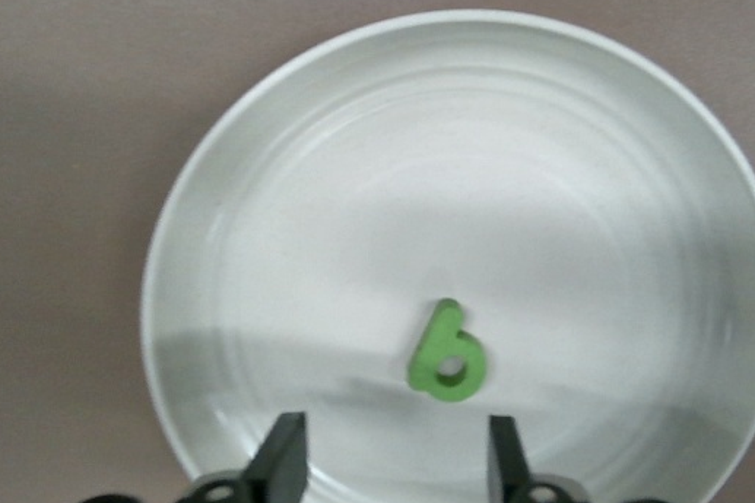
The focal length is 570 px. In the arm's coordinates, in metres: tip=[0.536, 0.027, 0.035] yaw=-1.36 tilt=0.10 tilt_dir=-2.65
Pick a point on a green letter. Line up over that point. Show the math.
Green letter: pixel (447, 353)
Going straight down, the gripper lands at: (402, 387)
Gap right in the picture ≈ 0.015 m
Gap up in the picture ≈ 0.016 m
Picture right, in the arm's axes = (cos(yaw), sin(yaw)) = (cos(-1.36), sin(-1.36)) = (0.209, -0.978)
Picture up, in the arm's axes = (-sin(yaw), cos(yaw)) = (0.978, 0.209)
Move = gap right · picture right + gap up · picture up = 0.015 · (0.209, -0.978) + 0.016 · (0.978, 0.209) = (0.019, -0.011) m
New position = tip + move = (0.536, 0.027) + (0.019, -0.011) = (0.555, 0.016) m
Distance to move = √(0.019² + (-0.011)²) = 0.022 m
Already lined up (within 0.02 m)? 0.022 ≥ 0.02, so no
